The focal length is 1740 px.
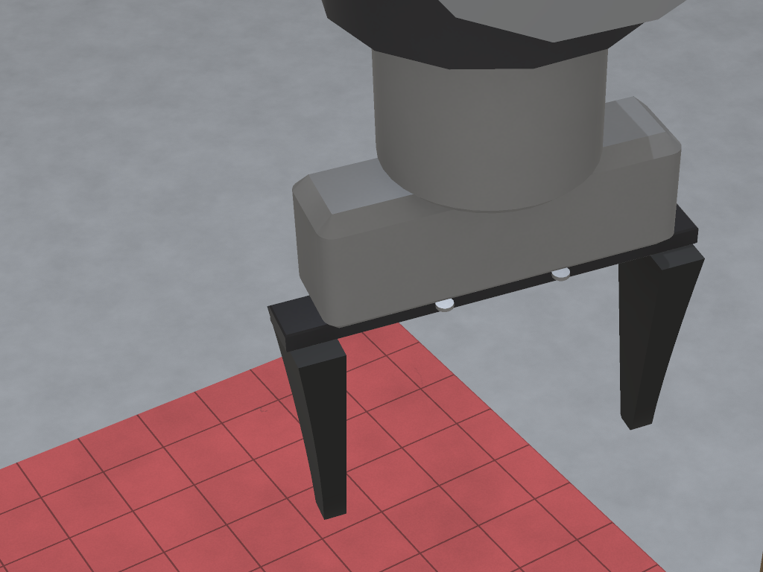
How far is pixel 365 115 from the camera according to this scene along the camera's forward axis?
100.18 inches

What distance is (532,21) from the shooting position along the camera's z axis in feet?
1.163

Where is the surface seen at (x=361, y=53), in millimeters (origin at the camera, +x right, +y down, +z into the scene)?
(-32, -361, 2695)

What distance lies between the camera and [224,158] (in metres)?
2.455

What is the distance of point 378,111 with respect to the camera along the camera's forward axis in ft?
1.424

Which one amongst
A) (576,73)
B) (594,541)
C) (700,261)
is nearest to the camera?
(576,73)

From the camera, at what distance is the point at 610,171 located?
0.452 meters

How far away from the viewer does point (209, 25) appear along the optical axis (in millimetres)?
2775

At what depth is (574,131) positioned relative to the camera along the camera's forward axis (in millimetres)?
422

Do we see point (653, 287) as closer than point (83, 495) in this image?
Yes

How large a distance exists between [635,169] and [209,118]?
2124 mm

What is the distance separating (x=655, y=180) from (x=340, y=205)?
0.086 m

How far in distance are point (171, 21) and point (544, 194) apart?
2.425 meters

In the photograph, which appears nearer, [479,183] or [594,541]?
[479,183]

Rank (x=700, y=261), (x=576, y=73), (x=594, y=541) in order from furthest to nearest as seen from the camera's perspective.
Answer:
(x=594, y=541) > (x=700, y=261) > (x=576, y=73)

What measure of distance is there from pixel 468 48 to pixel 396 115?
0.044 metres

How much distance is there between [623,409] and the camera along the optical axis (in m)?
0.535

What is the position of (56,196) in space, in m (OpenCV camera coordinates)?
(-0.445, -0.122, 2.381)

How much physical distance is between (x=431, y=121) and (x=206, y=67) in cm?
228.7

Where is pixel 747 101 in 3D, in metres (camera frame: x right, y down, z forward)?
(0.538, -0.271, 2.559)

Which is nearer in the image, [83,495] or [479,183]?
[479,183]

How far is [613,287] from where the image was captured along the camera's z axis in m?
2.194

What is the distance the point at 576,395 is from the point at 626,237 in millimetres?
1571
